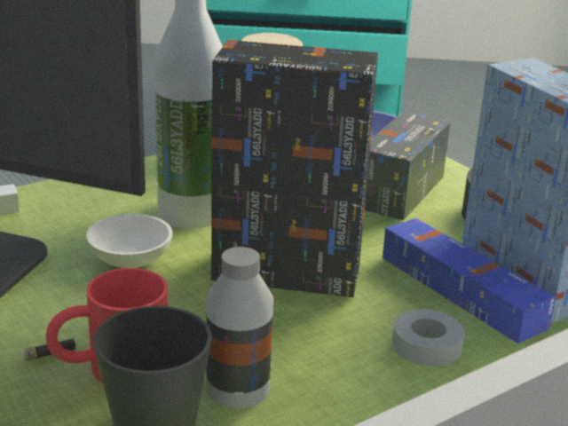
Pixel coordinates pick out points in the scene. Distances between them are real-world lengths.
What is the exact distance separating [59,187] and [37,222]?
8.9cm

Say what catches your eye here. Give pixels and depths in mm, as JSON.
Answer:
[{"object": "battery", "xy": [44, 351], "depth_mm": 839}, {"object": "box", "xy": [292, 161], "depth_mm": 894}]

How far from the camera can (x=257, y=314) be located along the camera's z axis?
0.76 metres

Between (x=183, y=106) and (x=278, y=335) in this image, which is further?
(x=183, y=106)

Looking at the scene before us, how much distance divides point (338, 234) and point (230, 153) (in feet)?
0.42

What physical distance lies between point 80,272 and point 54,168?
15.6 centimetres

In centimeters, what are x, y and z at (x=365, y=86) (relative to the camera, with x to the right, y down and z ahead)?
(7.2, -11.2, 85.0)

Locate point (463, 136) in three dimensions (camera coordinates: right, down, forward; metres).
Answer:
(0.667, -0.285, 3.558)

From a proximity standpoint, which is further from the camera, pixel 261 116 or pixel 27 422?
pixel 261 116

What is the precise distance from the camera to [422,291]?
967 millimetres

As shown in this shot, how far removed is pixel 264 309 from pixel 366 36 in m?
1.93

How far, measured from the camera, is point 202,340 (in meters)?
0.74

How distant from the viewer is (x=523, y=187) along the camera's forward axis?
92.3cm

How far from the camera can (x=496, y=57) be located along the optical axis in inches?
171.26

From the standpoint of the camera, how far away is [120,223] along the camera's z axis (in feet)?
3.36

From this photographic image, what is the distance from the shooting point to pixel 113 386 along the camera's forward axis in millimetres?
705

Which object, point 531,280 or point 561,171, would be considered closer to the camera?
point 561,171

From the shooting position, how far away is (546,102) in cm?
87.3
